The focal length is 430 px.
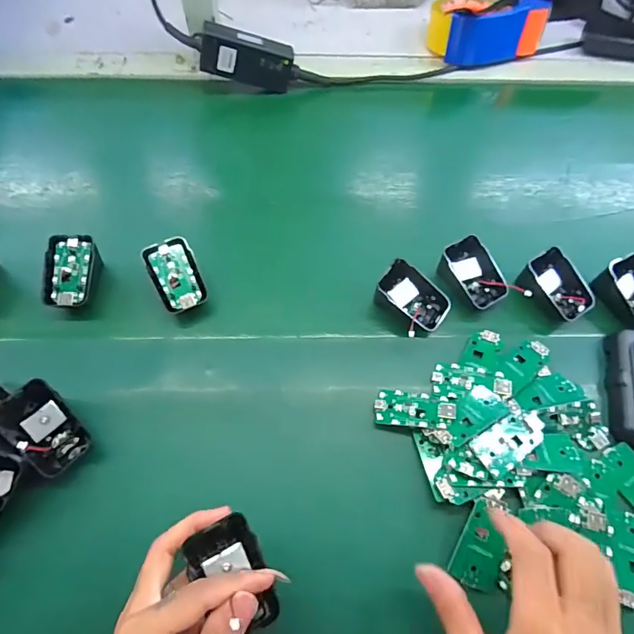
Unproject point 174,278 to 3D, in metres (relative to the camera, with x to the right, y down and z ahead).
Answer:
(-0.135, -0.036, 0.406)

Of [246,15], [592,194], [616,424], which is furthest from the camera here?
[246,15]

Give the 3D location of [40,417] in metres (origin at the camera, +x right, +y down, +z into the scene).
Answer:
(-0.215, 0.078, 0.334)

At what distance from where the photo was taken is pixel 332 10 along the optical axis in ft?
2.304

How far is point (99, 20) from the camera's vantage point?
69.2 centimetres

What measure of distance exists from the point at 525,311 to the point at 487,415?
0.423ft

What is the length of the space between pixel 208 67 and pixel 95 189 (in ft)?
0.692

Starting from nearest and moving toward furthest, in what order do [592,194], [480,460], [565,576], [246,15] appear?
[565,576] < [480,460] < [592,194] < [246,15]

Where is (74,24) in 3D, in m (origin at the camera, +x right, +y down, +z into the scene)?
(-0.382, -0.462, 0.679)

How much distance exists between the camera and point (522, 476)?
0.331 meters

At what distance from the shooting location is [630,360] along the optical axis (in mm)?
377

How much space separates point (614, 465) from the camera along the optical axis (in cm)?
35.1

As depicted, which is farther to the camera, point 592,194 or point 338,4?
point 338,4

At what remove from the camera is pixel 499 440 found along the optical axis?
33.8cm

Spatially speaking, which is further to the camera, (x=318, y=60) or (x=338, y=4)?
(x=338, y=4)

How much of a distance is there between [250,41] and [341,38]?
0.629ft

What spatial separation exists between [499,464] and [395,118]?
545 millimetres

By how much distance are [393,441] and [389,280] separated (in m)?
0.143

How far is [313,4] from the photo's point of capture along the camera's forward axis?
2.343 ft

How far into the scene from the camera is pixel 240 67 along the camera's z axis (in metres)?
0.552

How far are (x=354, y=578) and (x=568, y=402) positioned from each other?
224 mm

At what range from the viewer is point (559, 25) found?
0.669 meters

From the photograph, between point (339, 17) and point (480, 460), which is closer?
point (480, 460)
